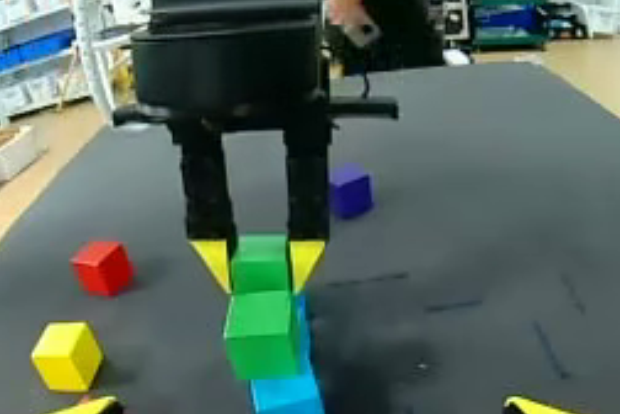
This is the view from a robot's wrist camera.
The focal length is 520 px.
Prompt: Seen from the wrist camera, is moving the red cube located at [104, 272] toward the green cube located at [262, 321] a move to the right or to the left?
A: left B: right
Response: B

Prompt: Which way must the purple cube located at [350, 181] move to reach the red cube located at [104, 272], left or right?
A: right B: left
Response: B

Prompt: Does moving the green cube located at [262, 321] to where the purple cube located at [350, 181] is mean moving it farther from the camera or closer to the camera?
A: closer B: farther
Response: B

